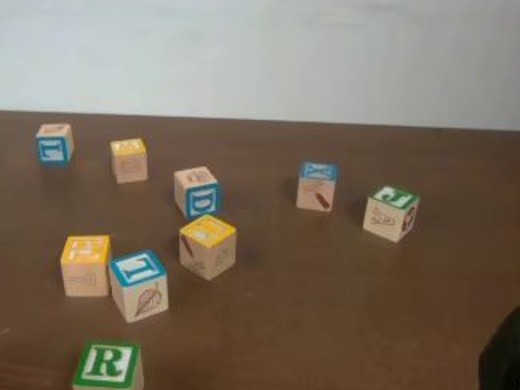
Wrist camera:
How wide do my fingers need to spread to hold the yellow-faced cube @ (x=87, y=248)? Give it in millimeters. about 31 millimetres
